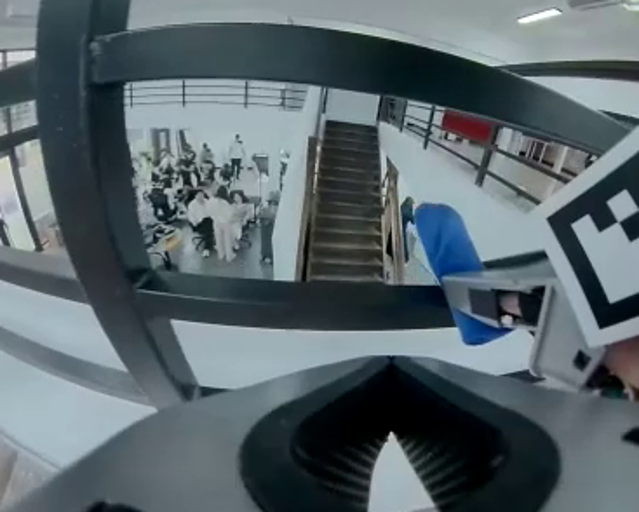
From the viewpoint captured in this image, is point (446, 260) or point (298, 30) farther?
point (446, 260)

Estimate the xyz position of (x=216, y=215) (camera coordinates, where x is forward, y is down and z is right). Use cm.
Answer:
(495.6, -73.2, -194.6)

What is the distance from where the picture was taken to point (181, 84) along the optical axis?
17.034 feet

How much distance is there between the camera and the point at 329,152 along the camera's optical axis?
5034 mm

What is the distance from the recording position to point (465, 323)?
0.184m

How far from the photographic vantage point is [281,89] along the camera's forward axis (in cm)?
527.9

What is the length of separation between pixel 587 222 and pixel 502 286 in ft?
0.232

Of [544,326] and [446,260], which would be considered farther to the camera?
[446,260]

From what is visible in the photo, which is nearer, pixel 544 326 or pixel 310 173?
pixel 544 326

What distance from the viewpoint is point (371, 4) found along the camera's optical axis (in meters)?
3.923

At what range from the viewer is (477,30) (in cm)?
376.0

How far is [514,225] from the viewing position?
3.938ft

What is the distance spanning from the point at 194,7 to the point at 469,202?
6.794 metres

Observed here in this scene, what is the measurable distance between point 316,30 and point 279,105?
6259mm

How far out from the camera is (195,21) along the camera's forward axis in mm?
4479

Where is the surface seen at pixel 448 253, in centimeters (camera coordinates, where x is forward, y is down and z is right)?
(21.1, -0.1, 11.1)

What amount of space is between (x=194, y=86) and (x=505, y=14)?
23.737ft
